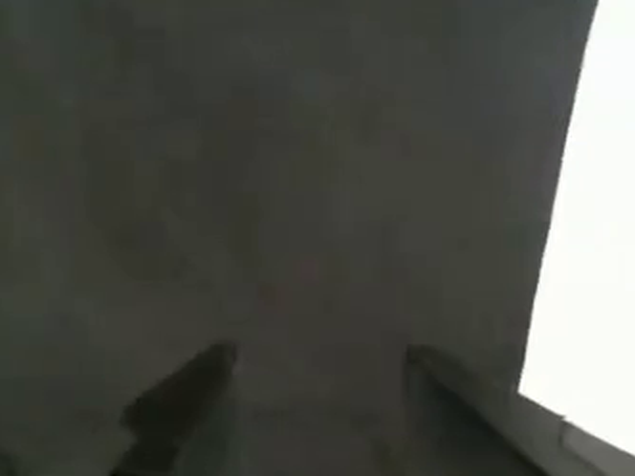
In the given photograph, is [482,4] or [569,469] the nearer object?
[569,469]

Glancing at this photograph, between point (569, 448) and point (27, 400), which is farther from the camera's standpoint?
point (27, 400)

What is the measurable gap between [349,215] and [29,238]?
0.077 metres

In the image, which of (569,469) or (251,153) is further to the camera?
(251,153)

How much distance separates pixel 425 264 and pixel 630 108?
0.193 ft

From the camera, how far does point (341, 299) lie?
15.3 centimetres

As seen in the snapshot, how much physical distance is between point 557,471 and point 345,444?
0.351 ft

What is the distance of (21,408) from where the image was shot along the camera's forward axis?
6.22 inches

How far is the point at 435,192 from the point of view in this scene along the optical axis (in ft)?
0.481

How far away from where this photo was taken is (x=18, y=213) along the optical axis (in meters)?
0.142

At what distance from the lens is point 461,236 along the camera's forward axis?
0.495ft

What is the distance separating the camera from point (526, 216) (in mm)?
152

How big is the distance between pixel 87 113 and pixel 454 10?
0.082 metres

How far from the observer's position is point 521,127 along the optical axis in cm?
14.4

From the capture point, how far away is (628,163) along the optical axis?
15.6 centimetres

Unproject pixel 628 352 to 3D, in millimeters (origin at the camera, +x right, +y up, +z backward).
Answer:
(83, -31, -173)

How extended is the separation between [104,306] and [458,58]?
10.1 cm

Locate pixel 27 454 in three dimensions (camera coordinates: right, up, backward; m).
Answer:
(-0.081, -0.060, -0.163)

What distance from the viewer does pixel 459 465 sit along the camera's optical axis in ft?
0.293

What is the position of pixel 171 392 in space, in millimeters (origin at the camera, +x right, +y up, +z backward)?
(-20, -21, -80)
